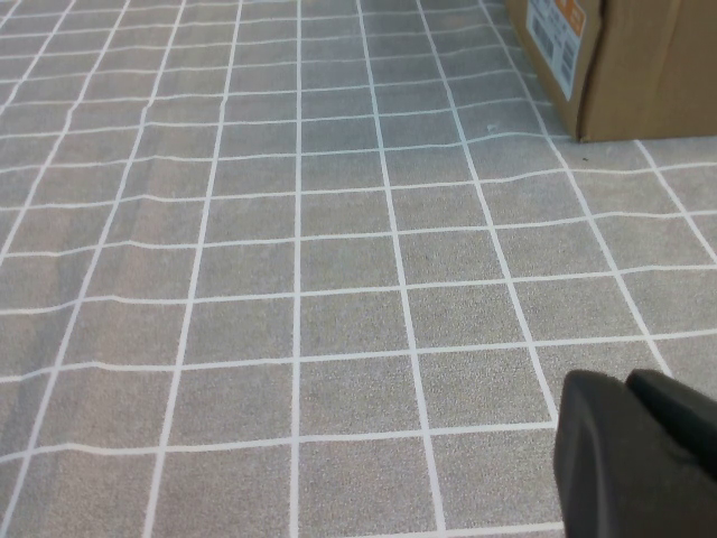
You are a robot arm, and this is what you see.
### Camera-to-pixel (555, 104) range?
Approximately 42 cm.

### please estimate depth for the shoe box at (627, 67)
Somewhere near 36 cm.

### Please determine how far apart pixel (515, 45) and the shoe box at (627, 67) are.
I get 15 cm.

